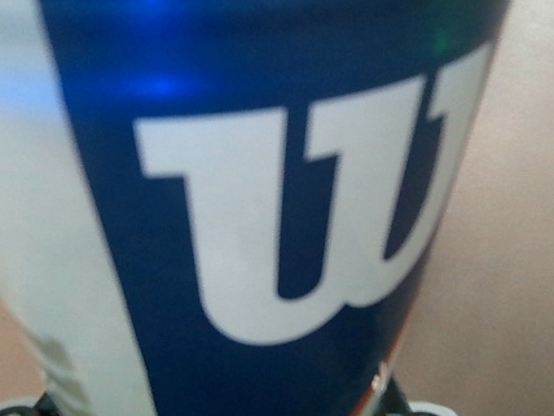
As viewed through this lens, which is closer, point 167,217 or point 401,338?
point 167,217

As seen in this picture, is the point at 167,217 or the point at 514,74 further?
the point at 514,74

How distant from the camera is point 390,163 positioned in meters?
0.07

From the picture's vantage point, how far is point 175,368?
0.08 metres

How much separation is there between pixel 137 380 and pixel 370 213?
0.148ft

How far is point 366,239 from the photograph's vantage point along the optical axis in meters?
0.08

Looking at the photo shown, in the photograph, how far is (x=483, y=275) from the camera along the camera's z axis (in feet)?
0.97

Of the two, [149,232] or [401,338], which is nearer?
[149,232]

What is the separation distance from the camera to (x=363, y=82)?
0.06 m

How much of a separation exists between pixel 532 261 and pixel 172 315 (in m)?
0.29

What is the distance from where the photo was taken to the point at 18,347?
0.24 m

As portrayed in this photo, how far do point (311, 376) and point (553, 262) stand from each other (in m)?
0.27

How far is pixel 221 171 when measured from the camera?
0.200 ft

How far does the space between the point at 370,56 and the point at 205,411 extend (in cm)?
6.0

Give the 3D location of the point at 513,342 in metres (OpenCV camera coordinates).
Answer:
(0.121, 0.069, 0.260)

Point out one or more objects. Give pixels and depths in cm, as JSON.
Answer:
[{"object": "can", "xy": [224, 192], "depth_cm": 6.2}]

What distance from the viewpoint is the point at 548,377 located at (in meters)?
0.25

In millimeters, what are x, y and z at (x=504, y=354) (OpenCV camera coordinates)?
(114, 73, 255)
